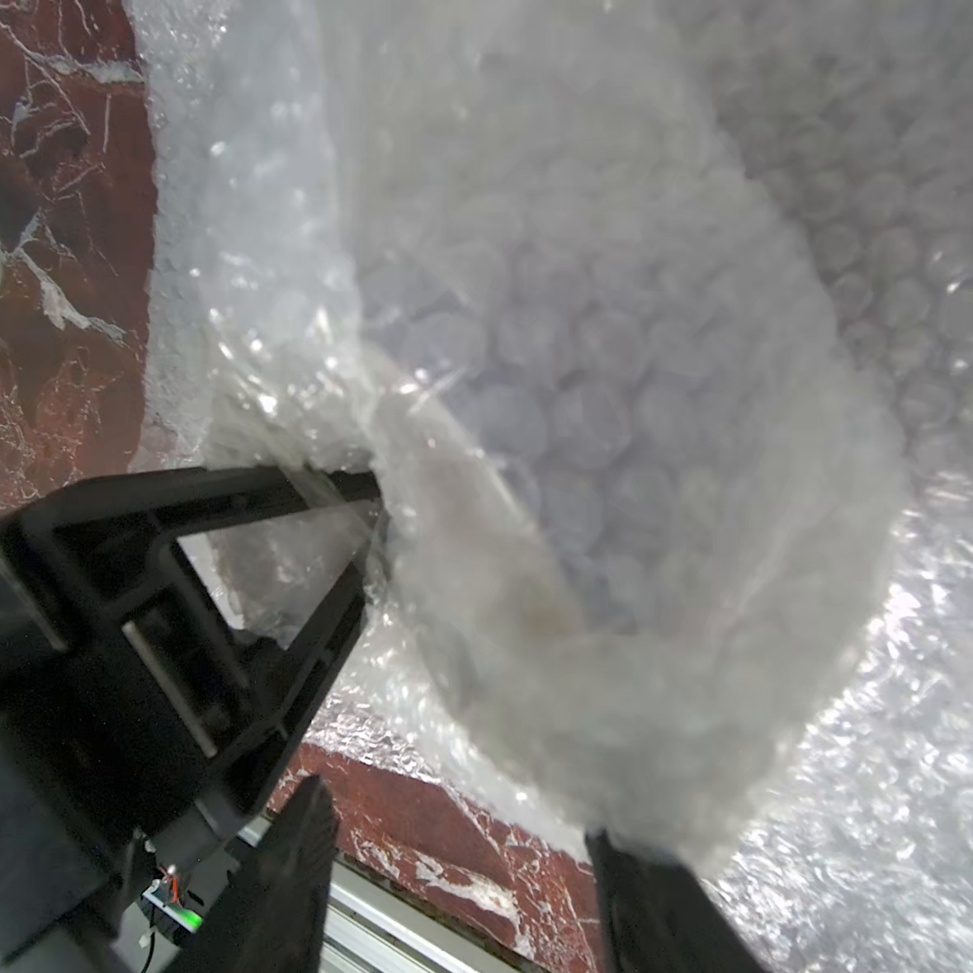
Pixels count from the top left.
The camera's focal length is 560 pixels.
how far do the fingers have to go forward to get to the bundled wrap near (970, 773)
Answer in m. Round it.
0.04
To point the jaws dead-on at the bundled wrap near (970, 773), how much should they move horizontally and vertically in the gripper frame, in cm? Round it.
right by 14, then down by 4
